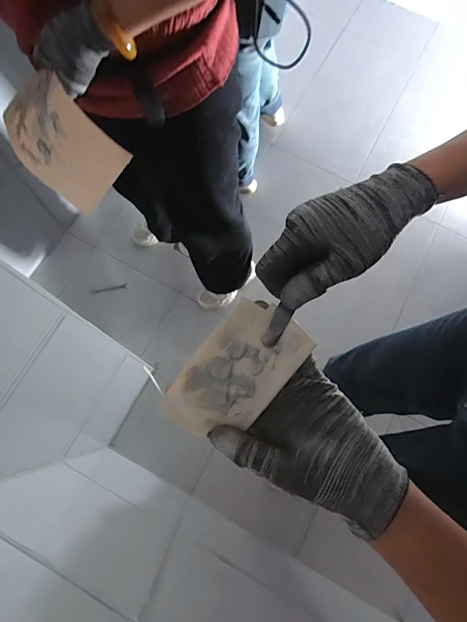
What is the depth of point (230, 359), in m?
0.270
